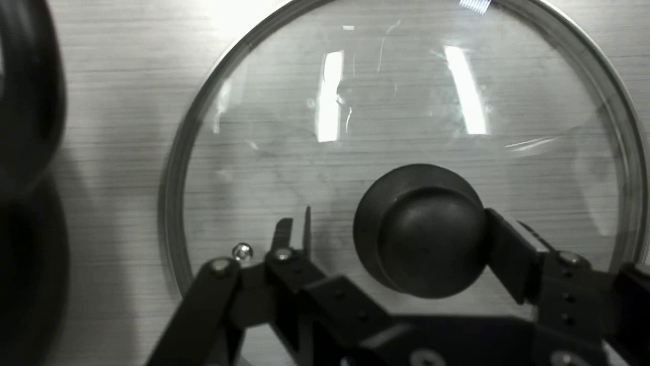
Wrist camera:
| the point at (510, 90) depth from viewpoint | 19.9 centimetres |
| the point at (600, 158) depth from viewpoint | 20.3 centimetres |
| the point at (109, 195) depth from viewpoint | 20.5 centimetres |
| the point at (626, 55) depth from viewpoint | 19.7 centimetres |
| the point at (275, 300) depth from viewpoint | 11.6 centimetres |
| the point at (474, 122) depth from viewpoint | 20.1 centimetres |
